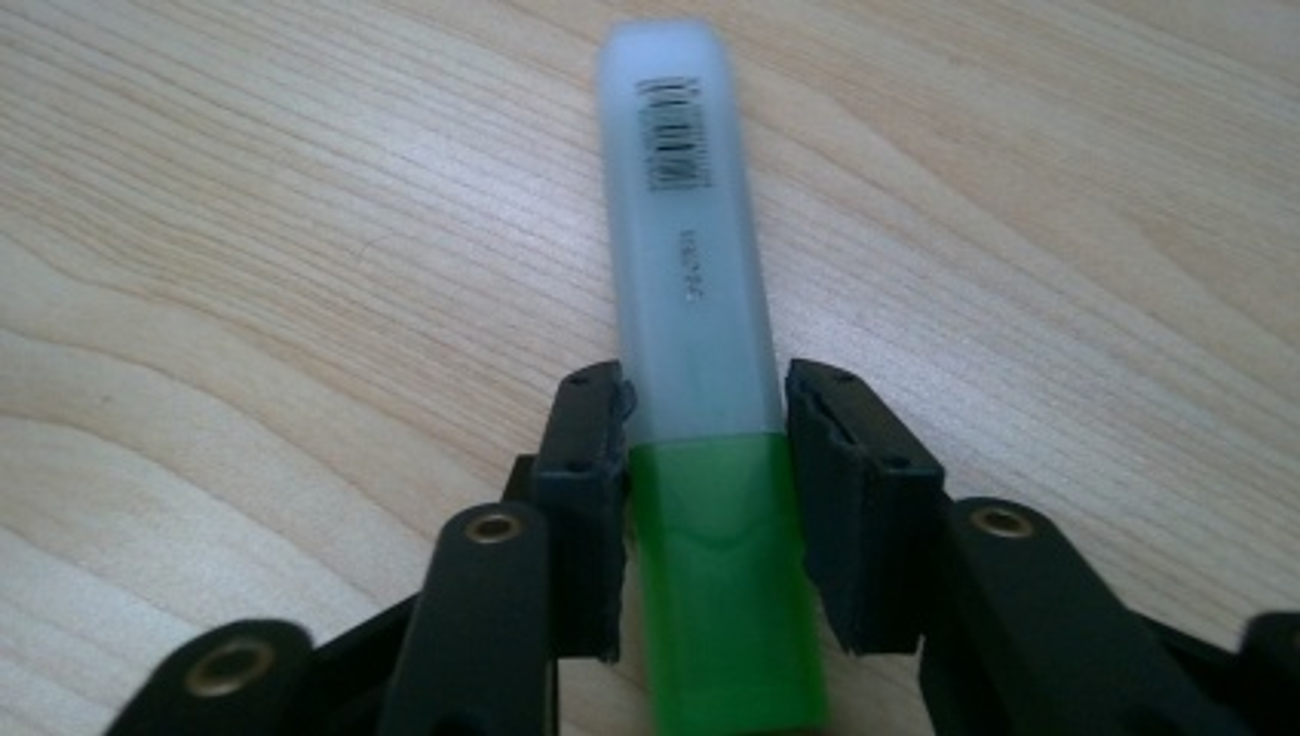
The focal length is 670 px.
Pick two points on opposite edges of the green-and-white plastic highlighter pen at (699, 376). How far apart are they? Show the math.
Physical span ≈ 1.8 cm
Edge pixels: (635, 384), (772, 369)
Span in the image = sqrt((772 - 635)^2 + (384 - 369)^2) = 138 px
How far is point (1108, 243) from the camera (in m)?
0.125
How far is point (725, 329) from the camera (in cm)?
9.0
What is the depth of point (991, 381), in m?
0.117
